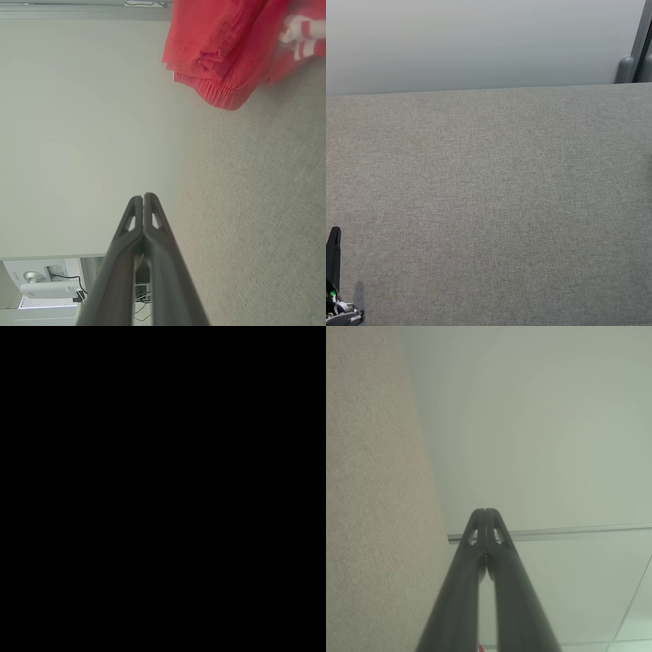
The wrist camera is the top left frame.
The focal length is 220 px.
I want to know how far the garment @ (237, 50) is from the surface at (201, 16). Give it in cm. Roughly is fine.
6 centimetres.

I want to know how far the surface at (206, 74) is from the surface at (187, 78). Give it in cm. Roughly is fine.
4 centimetres.

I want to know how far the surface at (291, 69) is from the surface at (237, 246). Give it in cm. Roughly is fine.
18 centimetres.

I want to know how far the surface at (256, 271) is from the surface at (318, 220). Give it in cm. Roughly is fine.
10 centimetres.

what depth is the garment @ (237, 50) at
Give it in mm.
157 millimetres.

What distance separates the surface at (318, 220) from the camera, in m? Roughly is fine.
0.16 metres.

